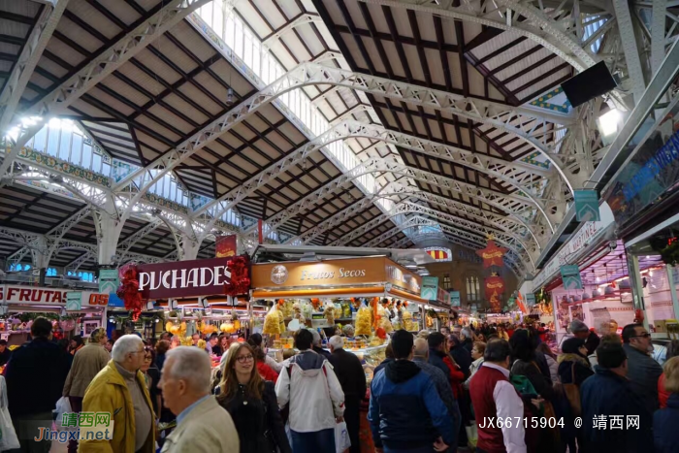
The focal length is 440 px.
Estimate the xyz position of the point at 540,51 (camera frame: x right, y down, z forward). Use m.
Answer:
(4.42, -3.83, 9.70)

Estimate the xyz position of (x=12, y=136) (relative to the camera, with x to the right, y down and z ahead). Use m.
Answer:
(-9.59, -2.64, 12.94)

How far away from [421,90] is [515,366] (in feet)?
32.2

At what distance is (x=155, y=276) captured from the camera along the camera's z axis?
905 centimetres

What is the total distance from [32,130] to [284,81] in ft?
24.6

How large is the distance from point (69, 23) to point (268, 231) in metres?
15.7

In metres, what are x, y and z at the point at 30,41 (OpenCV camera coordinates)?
(-6.54, -3.92, 9.36)

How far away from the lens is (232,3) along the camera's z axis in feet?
44.5

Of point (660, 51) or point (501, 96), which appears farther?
point (501, 96)

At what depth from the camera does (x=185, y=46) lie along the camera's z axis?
12211mm

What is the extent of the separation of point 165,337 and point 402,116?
1039cm

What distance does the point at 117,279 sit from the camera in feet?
46.8

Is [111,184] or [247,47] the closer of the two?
[247,47]

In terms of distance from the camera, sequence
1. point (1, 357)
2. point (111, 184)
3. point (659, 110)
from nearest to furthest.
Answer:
point (659, 110)
point (1, 357)
point (111, 184)

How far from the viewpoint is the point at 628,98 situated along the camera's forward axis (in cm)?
644

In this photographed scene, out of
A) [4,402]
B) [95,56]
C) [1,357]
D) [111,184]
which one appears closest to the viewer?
[4,402]

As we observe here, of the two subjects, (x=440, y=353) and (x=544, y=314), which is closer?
(x=440, y=353)

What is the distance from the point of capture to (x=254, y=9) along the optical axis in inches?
551

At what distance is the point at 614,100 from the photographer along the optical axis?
657 centimetres

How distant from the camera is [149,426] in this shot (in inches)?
115

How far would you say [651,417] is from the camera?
2.89m

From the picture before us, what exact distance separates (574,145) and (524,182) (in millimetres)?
4677

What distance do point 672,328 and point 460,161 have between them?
10.9 m
